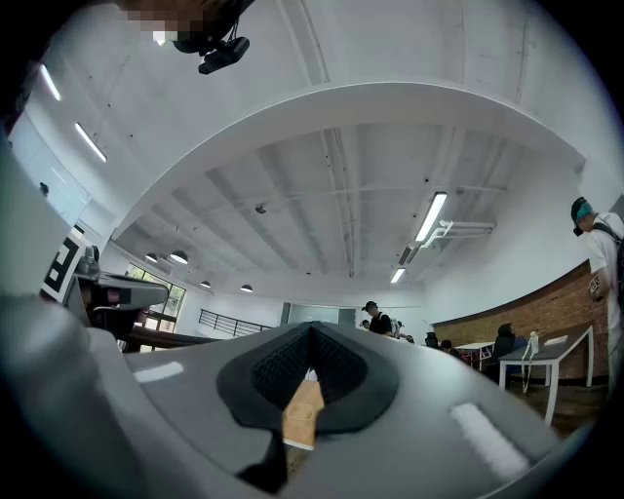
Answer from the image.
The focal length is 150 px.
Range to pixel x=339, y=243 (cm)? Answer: 410.5 centimetres
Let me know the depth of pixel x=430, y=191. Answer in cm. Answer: 199.9 centimetres
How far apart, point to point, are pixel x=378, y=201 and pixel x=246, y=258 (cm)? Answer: 512.3 centimetres
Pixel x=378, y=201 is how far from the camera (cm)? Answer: 255.9 centimetres
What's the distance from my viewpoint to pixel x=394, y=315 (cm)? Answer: 471.1 centimetres
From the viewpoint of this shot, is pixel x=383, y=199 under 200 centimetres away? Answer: no
